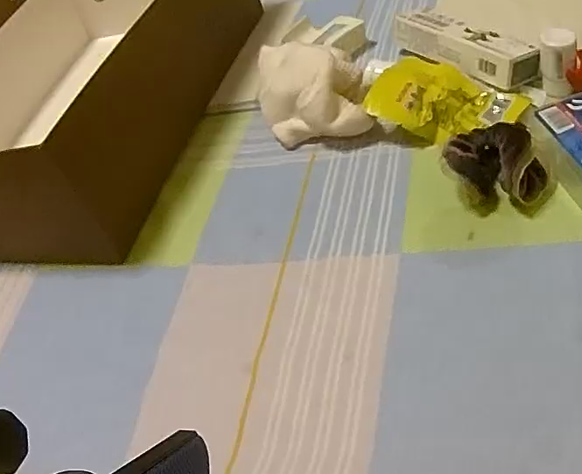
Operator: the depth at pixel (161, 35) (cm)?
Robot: 50.5 cm
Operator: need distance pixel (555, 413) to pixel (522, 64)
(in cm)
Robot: 27.2 cm
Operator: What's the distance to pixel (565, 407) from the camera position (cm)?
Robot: 29.4 cm
